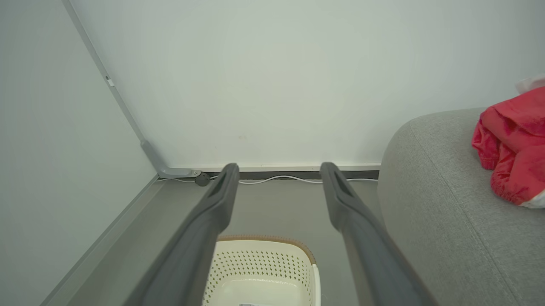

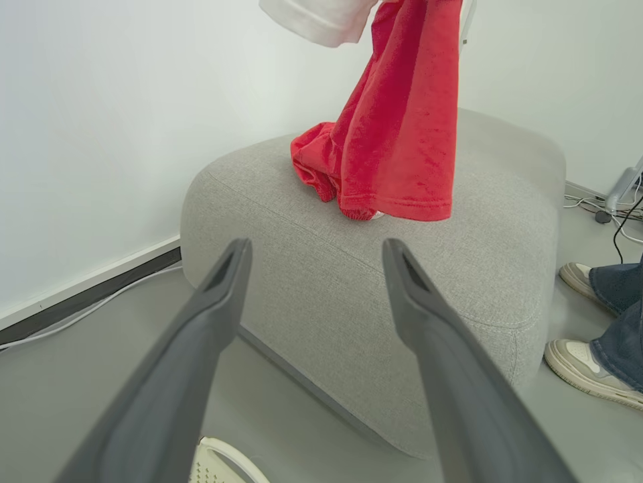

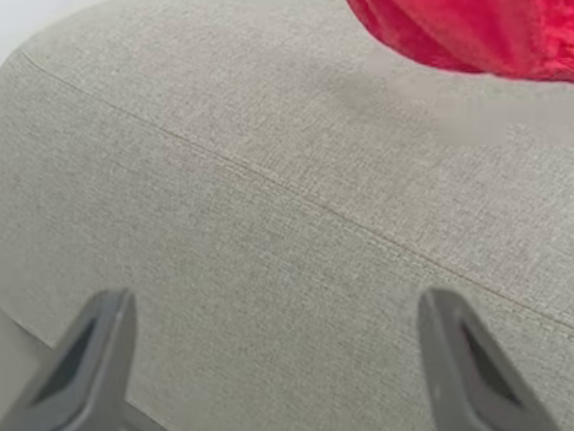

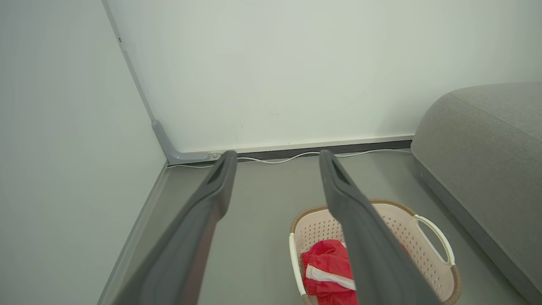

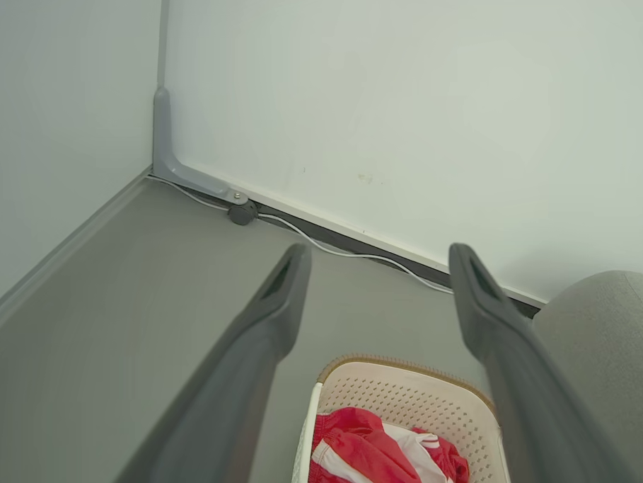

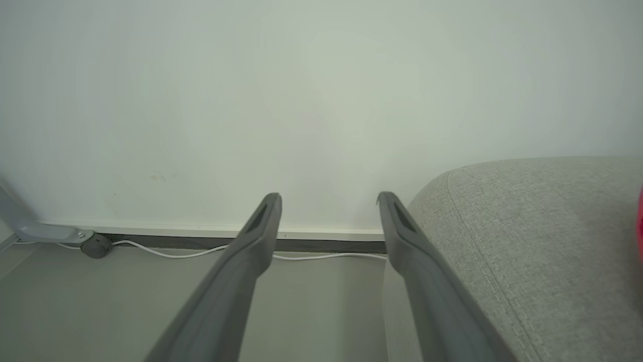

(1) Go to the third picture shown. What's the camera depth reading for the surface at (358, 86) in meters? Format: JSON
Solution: {"result_m": 0.418}
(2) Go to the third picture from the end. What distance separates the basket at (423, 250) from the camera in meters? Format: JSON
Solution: {"result_m": 0.392}
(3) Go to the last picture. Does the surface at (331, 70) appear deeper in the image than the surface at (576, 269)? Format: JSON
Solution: {"result": true}
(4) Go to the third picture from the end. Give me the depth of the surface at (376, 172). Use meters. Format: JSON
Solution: {"result_m": 0.692}
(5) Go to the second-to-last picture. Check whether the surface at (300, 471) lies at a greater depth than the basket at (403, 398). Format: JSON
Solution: {"result": false}
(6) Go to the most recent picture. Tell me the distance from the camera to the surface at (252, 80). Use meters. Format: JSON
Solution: {"result_m": 0.353}
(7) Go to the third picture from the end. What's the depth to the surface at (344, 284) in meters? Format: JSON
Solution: {"result_m": 0.320}
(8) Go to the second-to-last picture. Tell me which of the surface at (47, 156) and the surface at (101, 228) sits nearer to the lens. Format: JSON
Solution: {"result": "surface at (47, 156)"}
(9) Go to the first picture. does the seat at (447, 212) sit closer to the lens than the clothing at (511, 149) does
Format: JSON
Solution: {"result": false}
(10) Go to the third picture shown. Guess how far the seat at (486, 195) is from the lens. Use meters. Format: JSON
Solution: {"result_m": 0.354}
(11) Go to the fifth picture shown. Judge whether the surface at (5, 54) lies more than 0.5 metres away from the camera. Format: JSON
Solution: {"result": false}
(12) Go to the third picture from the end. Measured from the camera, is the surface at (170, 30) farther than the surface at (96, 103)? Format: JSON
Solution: {"result": true}
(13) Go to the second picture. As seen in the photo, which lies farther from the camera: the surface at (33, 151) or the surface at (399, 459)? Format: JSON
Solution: {"result": "surface at (399, 459)"}
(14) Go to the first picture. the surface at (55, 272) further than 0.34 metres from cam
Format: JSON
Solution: {"result": true}
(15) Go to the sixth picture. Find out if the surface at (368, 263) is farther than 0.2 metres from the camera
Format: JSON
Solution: {"result": true}
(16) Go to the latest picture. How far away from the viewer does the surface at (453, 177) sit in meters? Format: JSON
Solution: {"result_m": 0.242}
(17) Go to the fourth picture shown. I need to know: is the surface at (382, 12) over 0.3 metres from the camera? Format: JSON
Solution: {"result": true}
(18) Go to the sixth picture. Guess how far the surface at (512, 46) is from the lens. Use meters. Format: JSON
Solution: {"result_m": 0.305}
